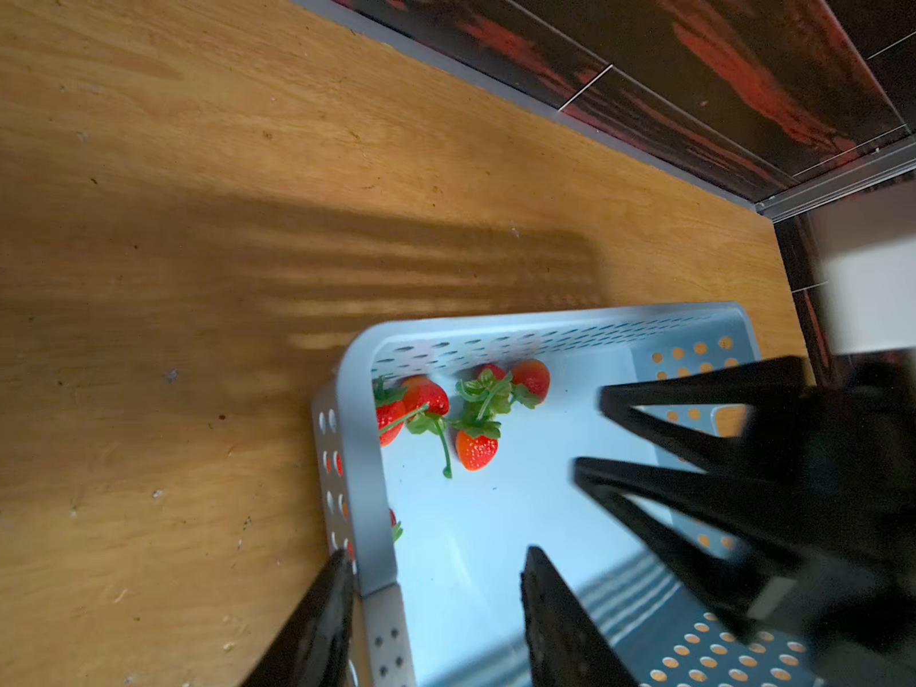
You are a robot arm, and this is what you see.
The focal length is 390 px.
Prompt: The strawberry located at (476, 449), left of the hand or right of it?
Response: right

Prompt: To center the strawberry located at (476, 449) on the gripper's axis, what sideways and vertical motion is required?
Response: right by 1.1 inches and down by 2.2 inches

